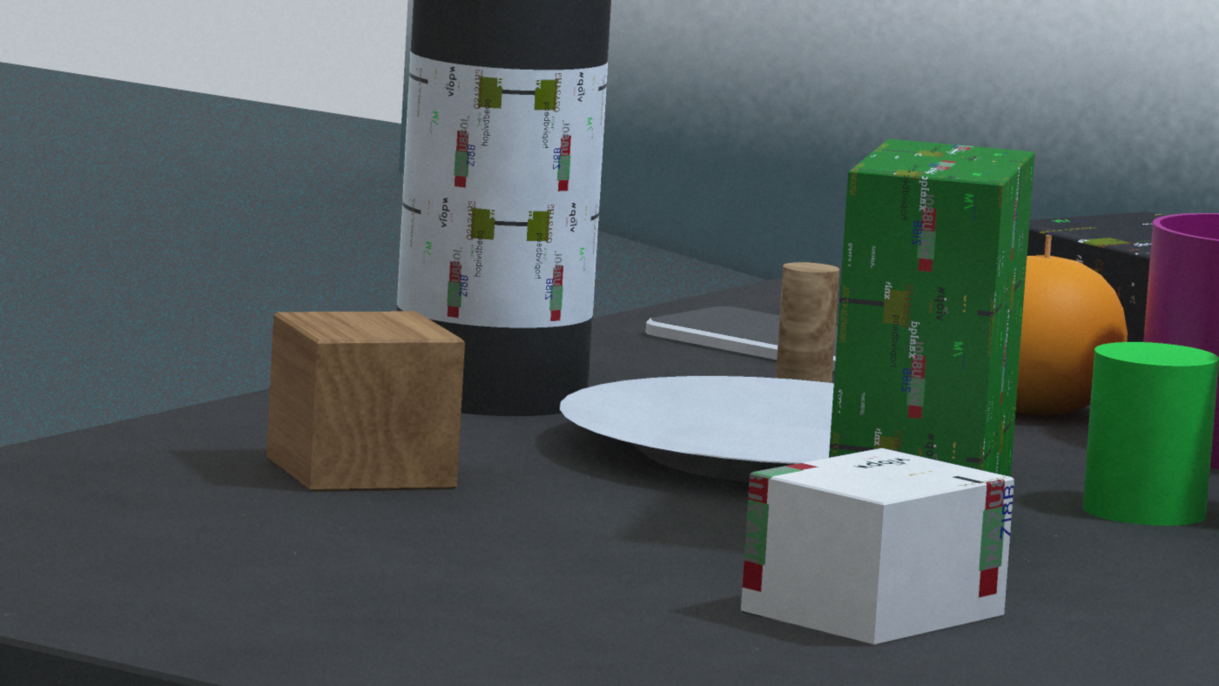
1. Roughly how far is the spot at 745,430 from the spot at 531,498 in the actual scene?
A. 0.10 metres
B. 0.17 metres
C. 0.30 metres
B
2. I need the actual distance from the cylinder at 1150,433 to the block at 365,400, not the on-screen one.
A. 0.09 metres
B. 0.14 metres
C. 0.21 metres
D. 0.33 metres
D
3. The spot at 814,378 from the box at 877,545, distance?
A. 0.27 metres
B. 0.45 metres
B
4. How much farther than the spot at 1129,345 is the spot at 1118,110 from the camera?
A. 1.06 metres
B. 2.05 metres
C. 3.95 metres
C
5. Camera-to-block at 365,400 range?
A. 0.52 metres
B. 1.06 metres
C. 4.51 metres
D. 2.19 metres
D
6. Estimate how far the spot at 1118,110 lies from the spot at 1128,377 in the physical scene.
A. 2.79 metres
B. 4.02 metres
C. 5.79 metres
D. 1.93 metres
B
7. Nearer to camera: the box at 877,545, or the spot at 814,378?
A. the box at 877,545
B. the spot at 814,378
A
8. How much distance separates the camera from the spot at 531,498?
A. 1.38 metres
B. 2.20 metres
B
